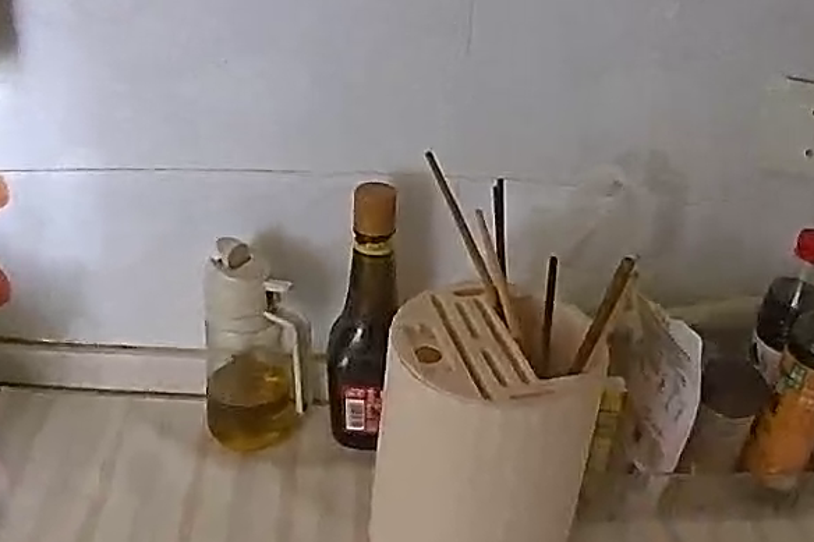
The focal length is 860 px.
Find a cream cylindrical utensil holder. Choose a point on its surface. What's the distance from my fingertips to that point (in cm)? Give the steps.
Where the fingertips would meet: pixel (316, 537), depth: about 13.1 cm
Cream cylindrical utensil holder: pixel (477, 484), depth: about 52.6 cm
Ahead = object depth - fingertip depth = 52.6 - 13.1 = 39.5 cm
Right of the fingertips: about 10.0 cm
Down from the fingertips: about 7.2 cm
Straight-line distance = sqrt(ahead^2 + right^2 + down^2) = sqrt(39.5^2 + 10.0^2 + 7.2^2) = 41.4 cm
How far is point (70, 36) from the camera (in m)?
0.63
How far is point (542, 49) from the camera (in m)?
0.61
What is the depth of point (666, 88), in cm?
61.3
